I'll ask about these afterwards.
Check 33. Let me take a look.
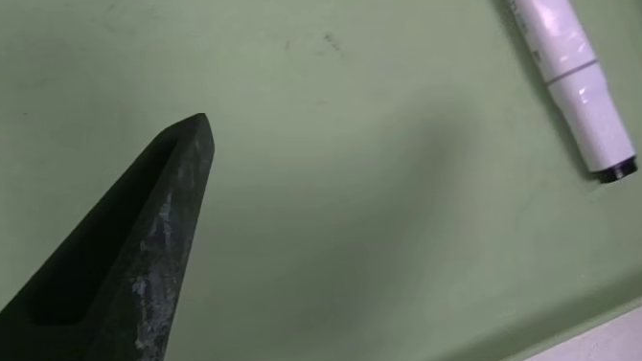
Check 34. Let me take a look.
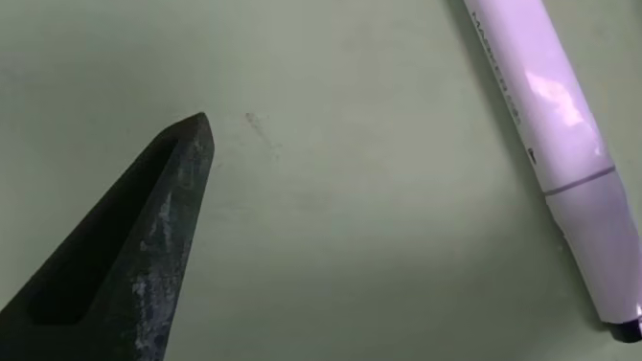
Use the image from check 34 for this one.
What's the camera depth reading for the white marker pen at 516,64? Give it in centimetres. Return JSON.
{"estimate_cm": 13.6}
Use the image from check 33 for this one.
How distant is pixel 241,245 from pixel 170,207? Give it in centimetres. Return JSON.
{"estimate_cm": 9.8}
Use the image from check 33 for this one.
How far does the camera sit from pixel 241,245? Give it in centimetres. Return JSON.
{"estimate_cm": 19.8}
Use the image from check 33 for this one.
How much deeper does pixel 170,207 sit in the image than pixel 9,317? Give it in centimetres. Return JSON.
{"estimate_cm": 2.1}
